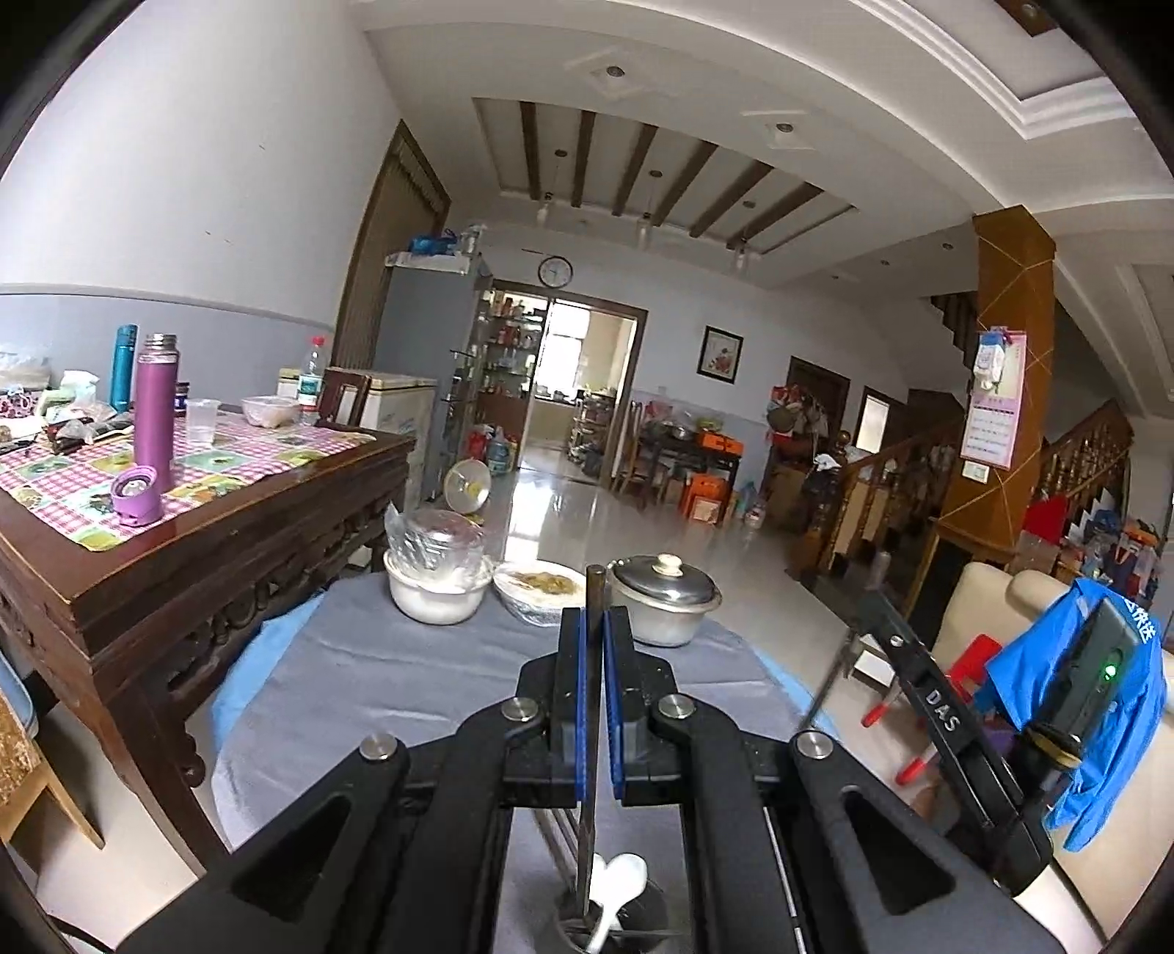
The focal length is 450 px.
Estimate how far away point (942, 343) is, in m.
3.882
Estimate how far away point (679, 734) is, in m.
0.072
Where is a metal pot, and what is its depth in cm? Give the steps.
Location: (666, 594)
Endpoints: (662, 554), (669, 645)
Apparent span = √((669 - 662)² + (645 - 554)²) = 91 px
Actual span ≈ 16.4 cm
Distance from the camera = focal length · actual span / apparent span = 450 · 16.4 / 91 = 81.1 cm
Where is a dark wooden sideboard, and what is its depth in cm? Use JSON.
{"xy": [230, 555], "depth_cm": 41.4}
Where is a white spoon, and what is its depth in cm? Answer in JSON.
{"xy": [625, 875], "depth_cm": 22.4}
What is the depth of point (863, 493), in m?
3.000
